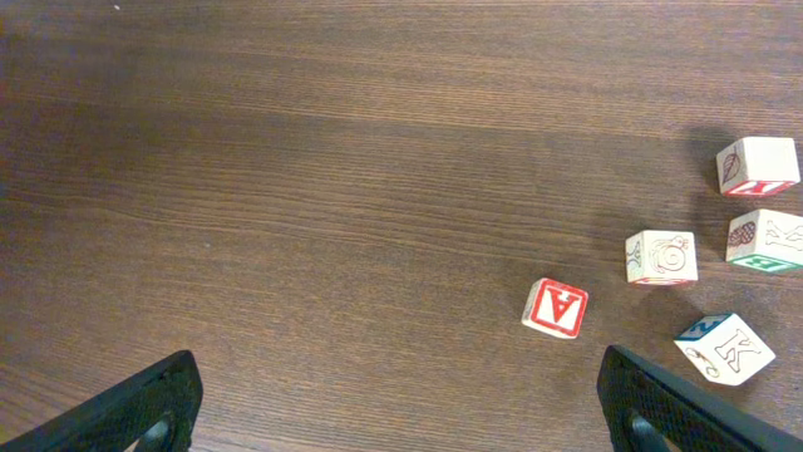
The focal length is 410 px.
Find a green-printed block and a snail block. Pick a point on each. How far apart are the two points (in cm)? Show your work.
Green-printed block: at (765, 241), depth ≈ 25.4 cm
Snail block: at (663, 256), depth ≈ 25.8 cm
Difference in the image plane ≈ 6.3 cm
Depth difference = 25.8 − 25.4 = 0.4 cm
Distance = √(difference in the image plane² + depth difference²) = √(6.3² + 0.4²) = 6.3 cm
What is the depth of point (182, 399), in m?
0.088
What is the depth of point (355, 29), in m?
0.372
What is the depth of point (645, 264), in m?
0.260
